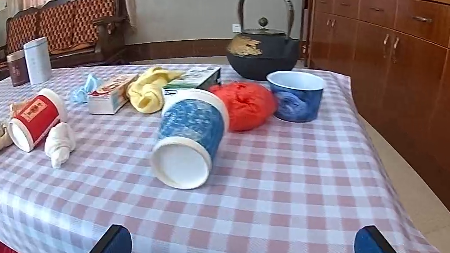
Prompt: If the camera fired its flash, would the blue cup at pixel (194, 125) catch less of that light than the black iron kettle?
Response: No.

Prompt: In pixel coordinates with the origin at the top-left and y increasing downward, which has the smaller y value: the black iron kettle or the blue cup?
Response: The black iron kettle.

